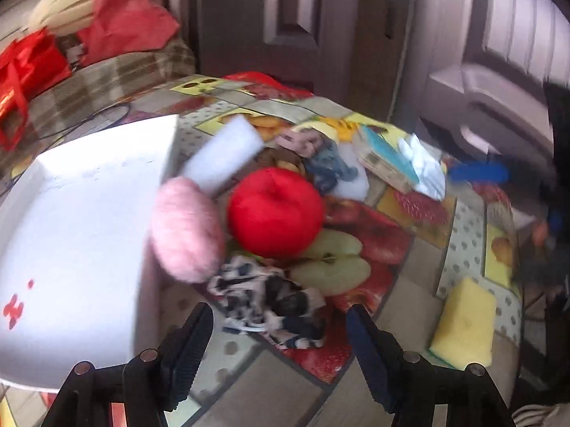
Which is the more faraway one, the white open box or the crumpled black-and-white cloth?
the white open box
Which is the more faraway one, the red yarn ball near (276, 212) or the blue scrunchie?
the blue scrunchie
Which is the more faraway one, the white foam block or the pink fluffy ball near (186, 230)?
the white foam block
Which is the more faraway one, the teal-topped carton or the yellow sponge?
the teal-topped carton
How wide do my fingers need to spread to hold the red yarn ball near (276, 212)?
6.3 cm
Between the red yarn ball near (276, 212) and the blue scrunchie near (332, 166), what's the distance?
8.5 cm
